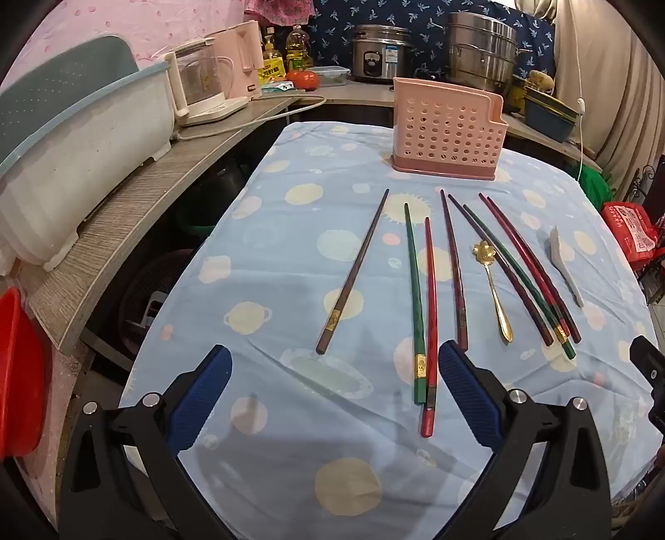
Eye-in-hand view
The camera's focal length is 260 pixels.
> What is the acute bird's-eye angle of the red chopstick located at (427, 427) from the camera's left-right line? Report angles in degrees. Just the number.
83
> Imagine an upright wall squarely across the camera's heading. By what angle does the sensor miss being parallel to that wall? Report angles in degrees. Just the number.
50
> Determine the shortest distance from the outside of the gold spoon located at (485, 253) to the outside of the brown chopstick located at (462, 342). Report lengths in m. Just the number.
0.018
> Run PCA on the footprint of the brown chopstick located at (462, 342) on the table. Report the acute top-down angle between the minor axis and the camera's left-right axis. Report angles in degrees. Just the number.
16
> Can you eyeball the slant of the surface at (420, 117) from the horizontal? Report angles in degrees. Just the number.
90
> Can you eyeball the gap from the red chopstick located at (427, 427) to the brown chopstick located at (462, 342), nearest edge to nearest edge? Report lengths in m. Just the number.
0.018
